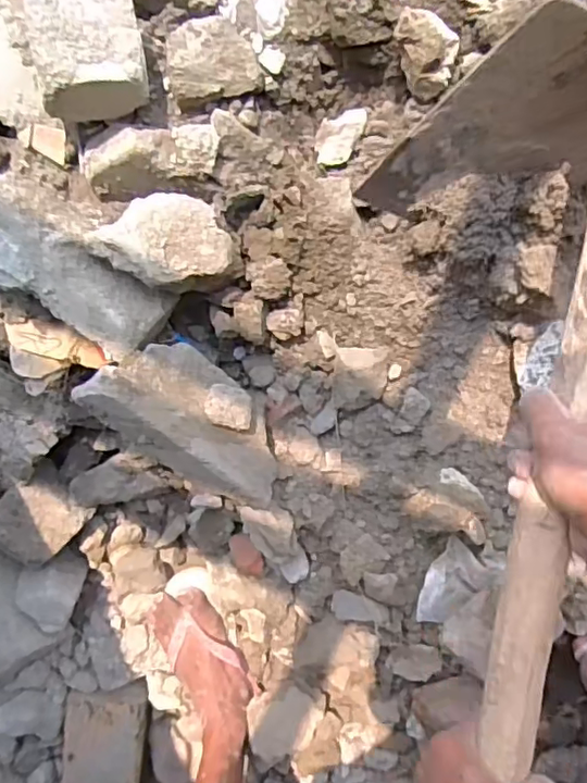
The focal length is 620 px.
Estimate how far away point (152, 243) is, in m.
0.571
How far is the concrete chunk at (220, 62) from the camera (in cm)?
60.0
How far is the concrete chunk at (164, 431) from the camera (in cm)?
66.4
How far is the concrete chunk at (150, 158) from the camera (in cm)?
61.5
